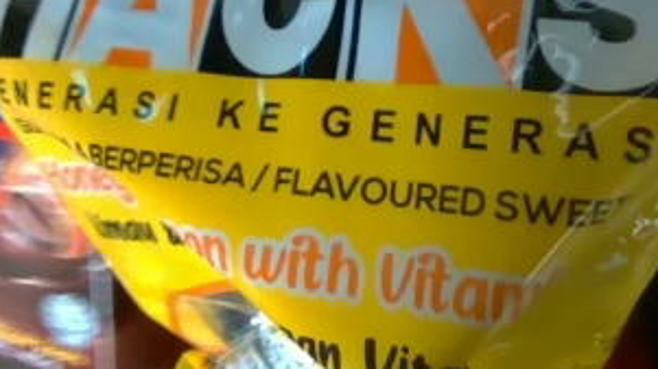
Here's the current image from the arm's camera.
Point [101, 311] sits 0.152 m from the camera.
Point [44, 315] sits 0.158 m from the camera.
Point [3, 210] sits 0.152 m from the camera.
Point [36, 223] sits 0.149 m from the camera.
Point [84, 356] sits 0.158 m from the camera.
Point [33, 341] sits 0.163 m from the camera.
